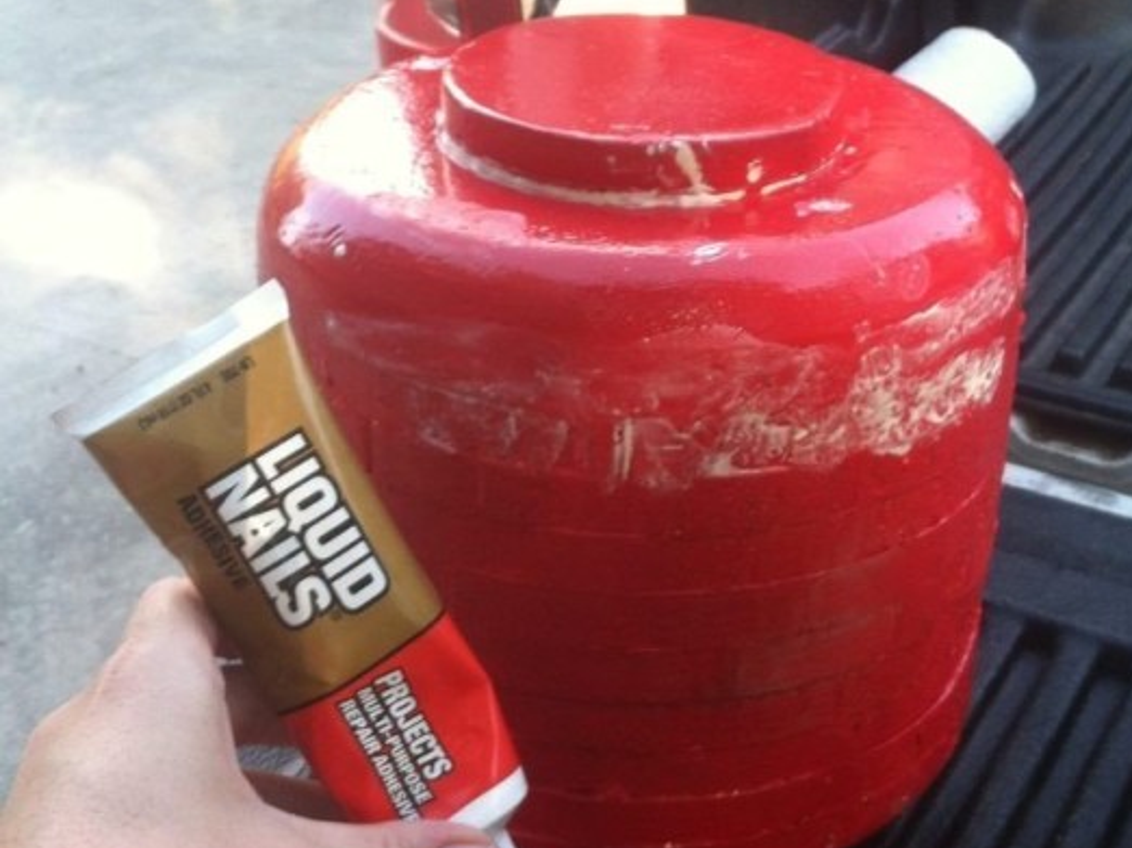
depth reading for the red plastic jug - 858 mm
depth reading for the tube of adhesive @ (x=309, y=577) - 809 mm
depth reading for the jug lid - 895 mm
depth reading for the surface at (x=773, y=283) - 857 mm
